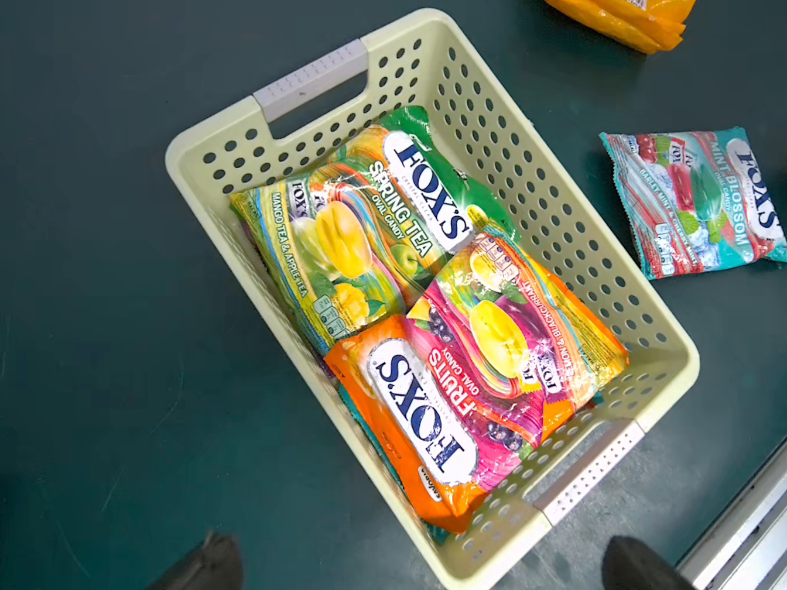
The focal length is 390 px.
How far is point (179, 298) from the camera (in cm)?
28.7
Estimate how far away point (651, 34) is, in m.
0.358
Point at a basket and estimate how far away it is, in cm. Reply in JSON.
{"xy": [423, 65], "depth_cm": 29.4}
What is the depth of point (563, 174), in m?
0.259
